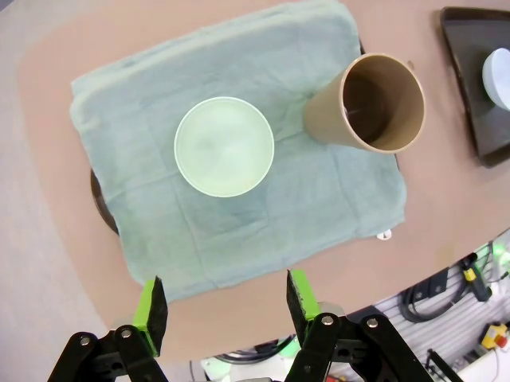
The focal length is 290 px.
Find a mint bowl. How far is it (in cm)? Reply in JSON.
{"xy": [223, 147], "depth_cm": 35.5}
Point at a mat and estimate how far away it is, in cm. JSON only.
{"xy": [264, 207], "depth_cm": 38.6}
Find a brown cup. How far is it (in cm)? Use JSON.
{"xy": [374, 103], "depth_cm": 29.8}
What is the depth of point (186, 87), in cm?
35.3
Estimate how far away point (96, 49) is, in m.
0.34
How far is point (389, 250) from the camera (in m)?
0.42
